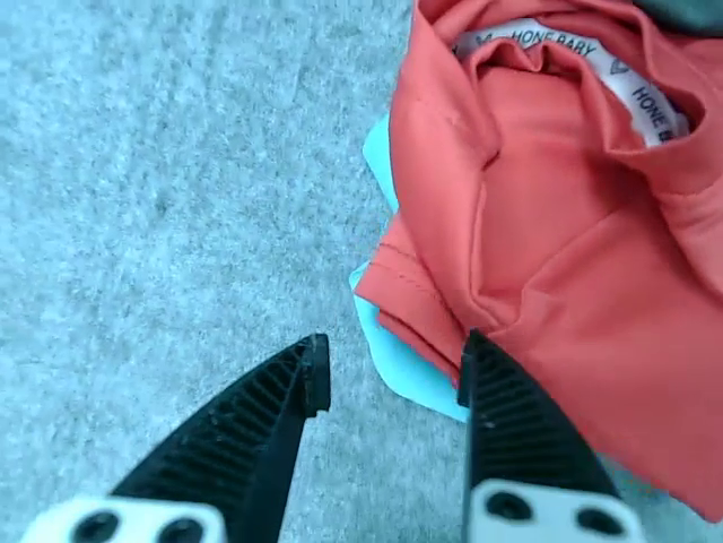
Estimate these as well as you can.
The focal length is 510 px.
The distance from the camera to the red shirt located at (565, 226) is 149 millimetres.
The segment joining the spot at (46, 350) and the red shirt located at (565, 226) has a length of 189 millimetres.
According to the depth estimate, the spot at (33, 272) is 193 millimetres from the camera.
